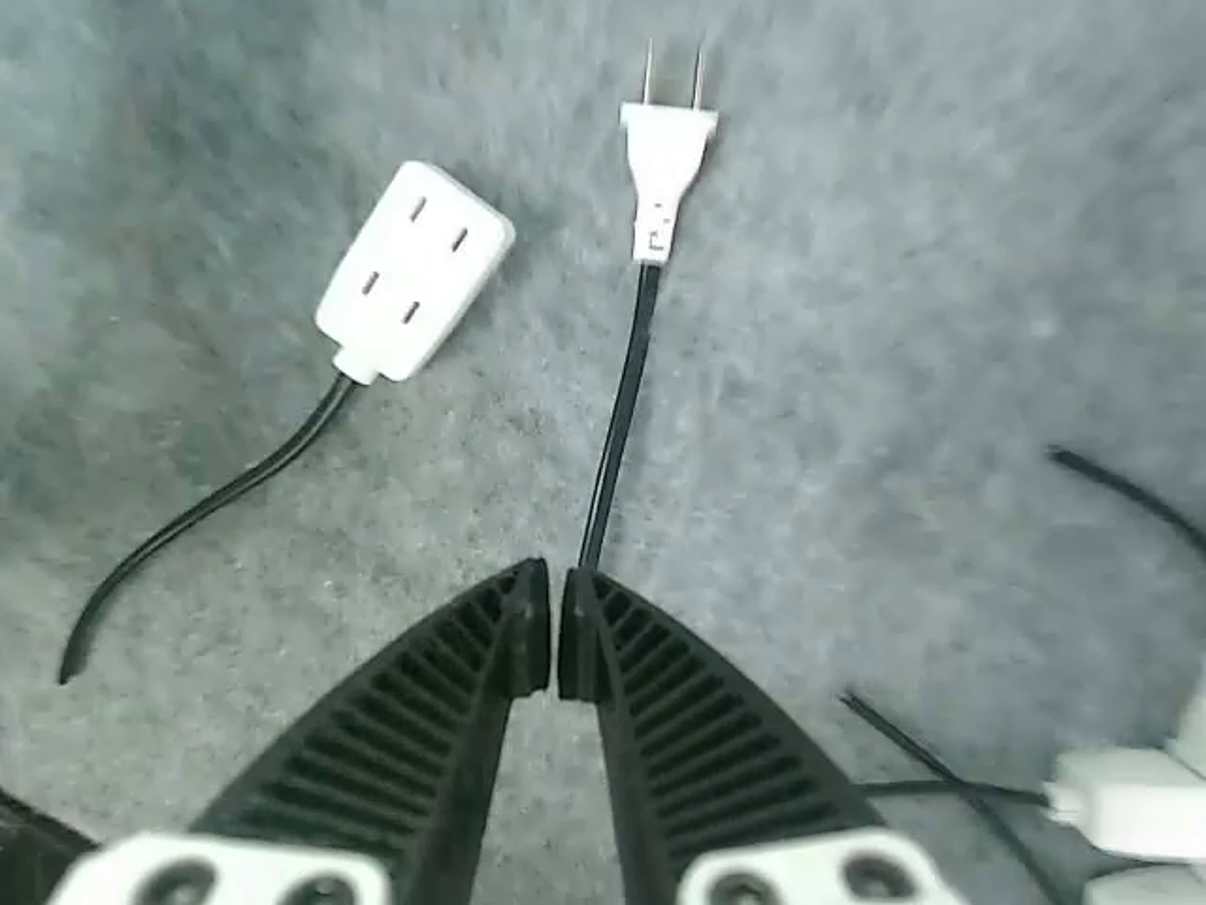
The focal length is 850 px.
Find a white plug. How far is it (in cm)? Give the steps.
Position in the image: (428, 246)
Opposite edges: (345, 373), (466, 191)
Size in the image = √((466 − 345)² + (373 − 191)²) = 219 px
Actual size ≈ 5.6 cm
Distance from the camera = focal length × actual size / size in the image = 850 × 5.6 / 219 = 21.7 cm
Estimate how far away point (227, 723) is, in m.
0.261
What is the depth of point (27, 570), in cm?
24.8
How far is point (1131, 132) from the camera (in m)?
0.226
